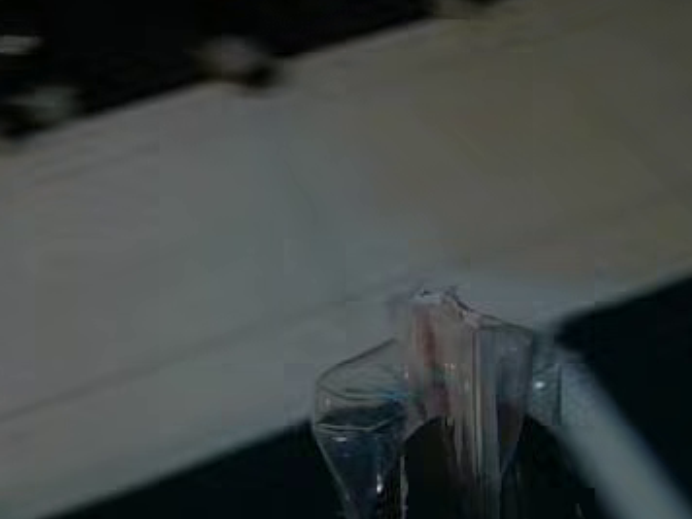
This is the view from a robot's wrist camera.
Checking point <397, 432> against point <549, 481>, the farther from the camera turns out to be point <397, 432>.
Of point <107, 492> and point <539, 461>, the shallower in depth is point <539, 461>.
In this image, the depth of point <391, 413> is roughly 0.13 metres.
Point <391, 413> and point <484, 500> sit about 0.04 metres from each other.
Given point <484, 500> and point <663, 469>, the farther one from the lens is point <663, 469>.
The vector from point <549, 481> to point <107, 492> has a length of 0.96 metres.
